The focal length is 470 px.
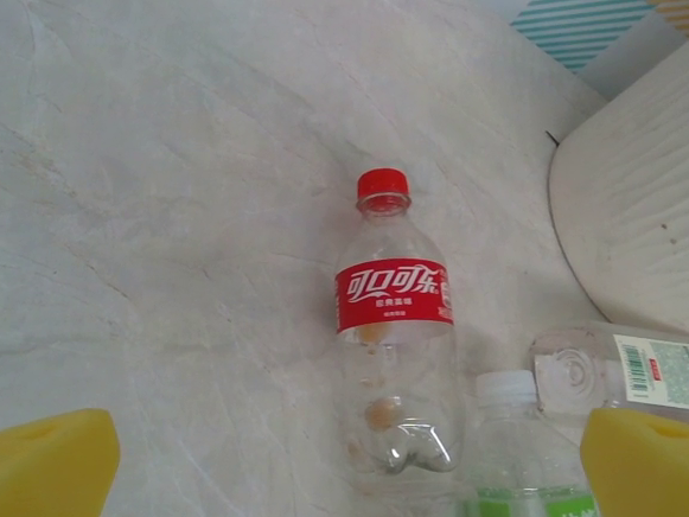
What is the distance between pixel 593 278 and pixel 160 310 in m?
0.303

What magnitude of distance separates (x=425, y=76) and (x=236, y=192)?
195 millimetres

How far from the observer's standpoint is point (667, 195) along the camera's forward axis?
0.288 metres

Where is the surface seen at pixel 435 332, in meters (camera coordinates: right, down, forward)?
(0.044, 0.036, 0.224)

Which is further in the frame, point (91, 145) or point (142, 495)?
point (91, 145)

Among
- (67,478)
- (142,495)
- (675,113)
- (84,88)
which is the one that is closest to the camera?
(67,478)

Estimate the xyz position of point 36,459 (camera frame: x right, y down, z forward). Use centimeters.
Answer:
(-4.7, 3.1, 7.1)

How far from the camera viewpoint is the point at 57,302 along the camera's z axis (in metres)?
0.216

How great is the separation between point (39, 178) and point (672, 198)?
36.0 centimetres

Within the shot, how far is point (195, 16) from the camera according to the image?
302 mm

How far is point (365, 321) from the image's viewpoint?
22.4 cm

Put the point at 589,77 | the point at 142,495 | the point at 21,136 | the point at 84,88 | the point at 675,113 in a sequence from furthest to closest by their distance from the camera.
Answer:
1. the point at 589,77
2. the point at 675,113
3. the point at 84,88
4. the point at 21,136
5. the point at 142,495

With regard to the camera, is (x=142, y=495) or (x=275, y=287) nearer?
(x=142, y=495)

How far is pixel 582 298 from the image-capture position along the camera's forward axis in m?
0.360

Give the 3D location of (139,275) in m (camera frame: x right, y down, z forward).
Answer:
(-0.103, 0.009, 0.234)

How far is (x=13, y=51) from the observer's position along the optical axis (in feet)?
0.808

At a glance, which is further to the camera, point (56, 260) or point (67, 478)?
point (56, 260)

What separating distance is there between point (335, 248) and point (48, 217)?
152 millimetres

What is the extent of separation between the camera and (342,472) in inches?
9.53

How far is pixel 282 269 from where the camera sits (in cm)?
26.7

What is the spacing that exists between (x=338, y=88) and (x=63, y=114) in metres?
0.174

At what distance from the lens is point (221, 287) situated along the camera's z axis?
249 mm

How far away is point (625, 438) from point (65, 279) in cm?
23.0
